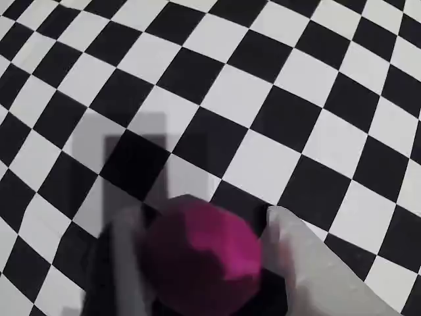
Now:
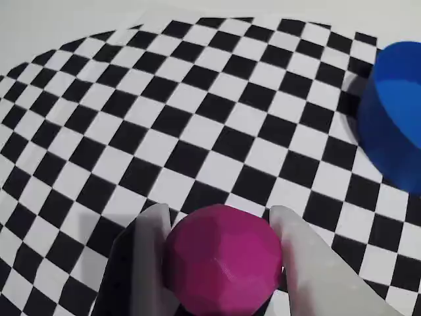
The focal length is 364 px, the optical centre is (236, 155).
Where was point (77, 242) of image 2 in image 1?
[86, 171]
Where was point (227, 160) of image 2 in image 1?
[316, 68]
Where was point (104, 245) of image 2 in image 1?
[127, 177]
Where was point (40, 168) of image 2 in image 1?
[45, 66]
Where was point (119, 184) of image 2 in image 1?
[157, 86]
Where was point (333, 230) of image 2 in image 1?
out of view
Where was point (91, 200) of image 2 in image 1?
[112, 108]
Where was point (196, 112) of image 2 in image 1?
[272, 3]
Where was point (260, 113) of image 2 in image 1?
[354, 18]
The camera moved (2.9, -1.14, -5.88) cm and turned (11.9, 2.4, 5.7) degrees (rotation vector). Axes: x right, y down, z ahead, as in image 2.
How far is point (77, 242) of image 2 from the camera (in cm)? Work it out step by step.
In image 1: (86, 171)
Lens distortion: too large to triangulate
Estimated depth ≈ 17.7 cm
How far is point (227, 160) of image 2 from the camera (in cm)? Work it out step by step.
In image 1: (316, 68)
Lens distortion: too large to triangulate
Estimated depth ≈ 20.4 cm
